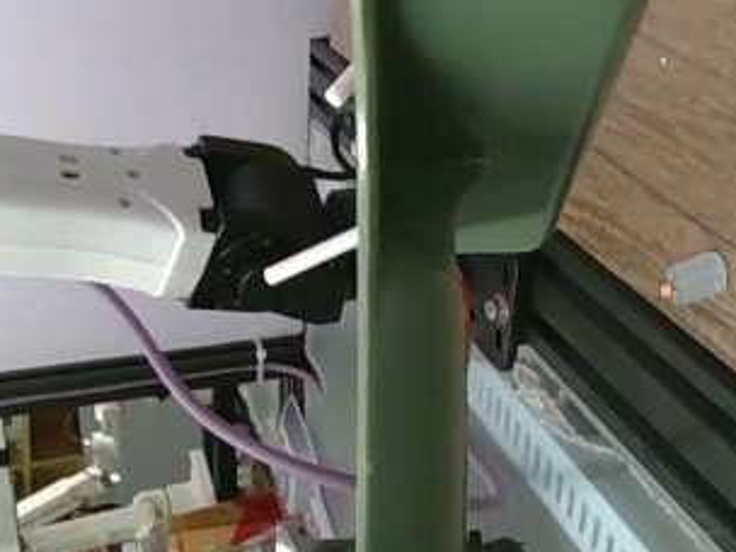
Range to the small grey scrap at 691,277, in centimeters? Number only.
33.5

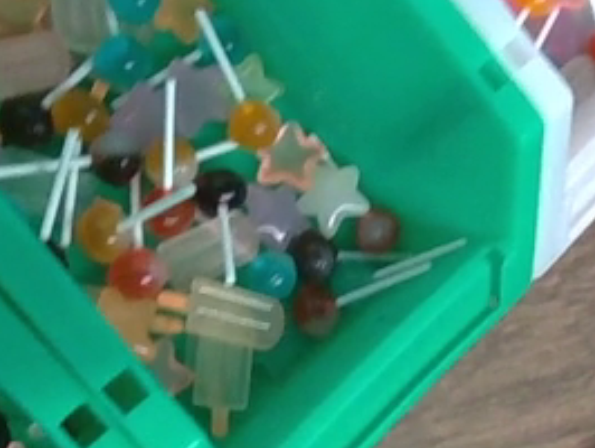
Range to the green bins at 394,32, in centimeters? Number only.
21.7

